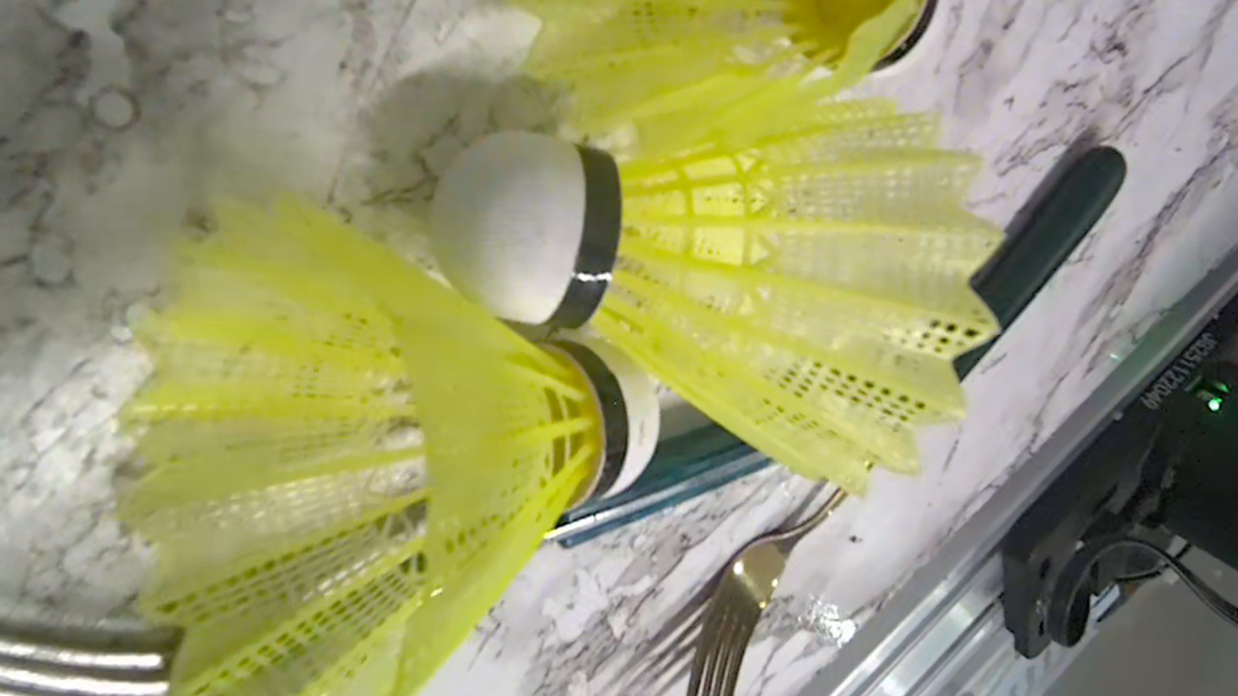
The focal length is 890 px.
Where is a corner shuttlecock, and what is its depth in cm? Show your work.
Position in the image: (771, 258)
Edge pixels: (658, 377), (808, 91)
Size in pixels = √((808 − 658)² + (377 − 91)²) = 323 px
Physical size ≈ 4.4 cm
Depth = focal length × physical size / size in pixels = 890 × 4.4 / 323 = 12.1 cm
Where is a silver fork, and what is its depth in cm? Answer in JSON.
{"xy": [45, 684], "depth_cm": 12.8}
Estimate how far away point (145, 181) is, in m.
0.113
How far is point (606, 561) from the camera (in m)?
0.193
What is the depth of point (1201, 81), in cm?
27.3
